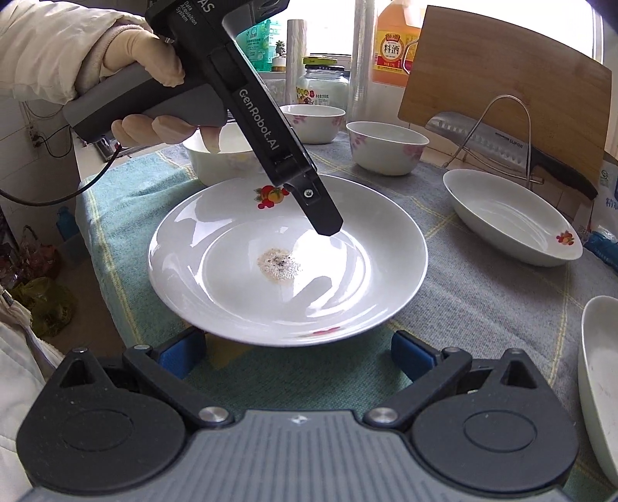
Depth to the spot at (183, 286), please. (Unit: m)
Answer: 0.161 metres
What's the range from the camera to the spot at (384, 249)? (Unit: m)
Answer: 0.197 metres
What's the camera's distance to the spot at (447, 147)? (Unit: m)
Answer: 0.455 metres
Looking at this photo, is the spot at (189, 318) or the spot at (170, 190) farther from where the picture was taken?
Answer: the spot at (170, 190)
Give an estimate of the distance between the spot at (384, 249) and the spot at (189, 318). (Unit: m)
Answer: 0.140 metres
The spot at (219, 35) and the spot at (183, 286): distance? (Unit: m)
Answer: 0.144 metres
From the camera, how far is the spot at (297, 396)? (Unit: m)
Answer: 0.129 metres
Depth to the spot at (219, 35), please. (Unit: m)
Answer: 0.109 metres
